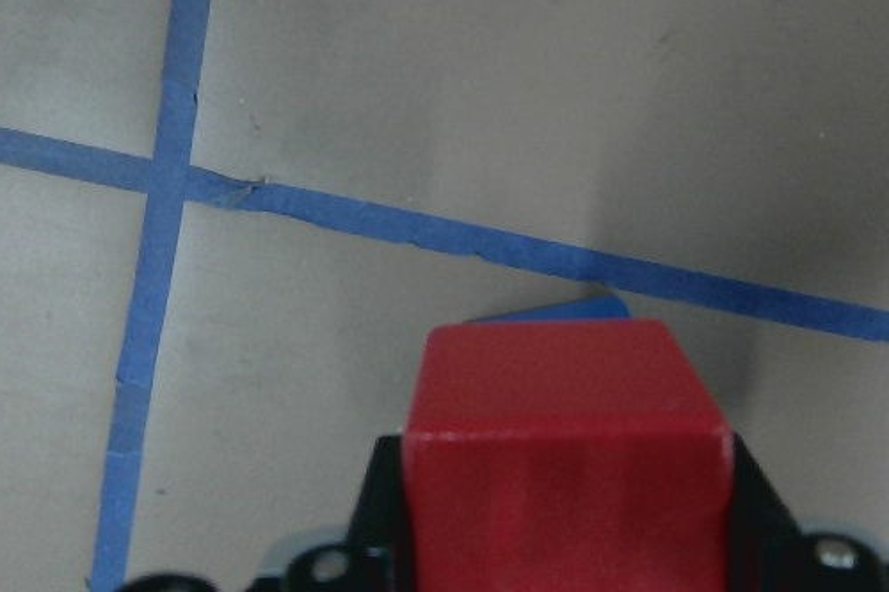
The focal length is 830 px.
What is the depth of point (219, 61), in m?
0.220
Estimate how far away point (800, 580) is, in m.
0.106
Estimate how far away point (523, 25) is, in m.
0.220
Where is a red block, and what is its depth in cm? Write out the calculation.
Pixel: (568, 445)
Edge pixels: (404, 463), (731, 463)
Span in the image = 731 - 404 = 327 px
Physical span ≈ 5.2 cm
Depth = focal length · physical span / span in the image = 830 · 5.2 / 327 = 13.2 cm
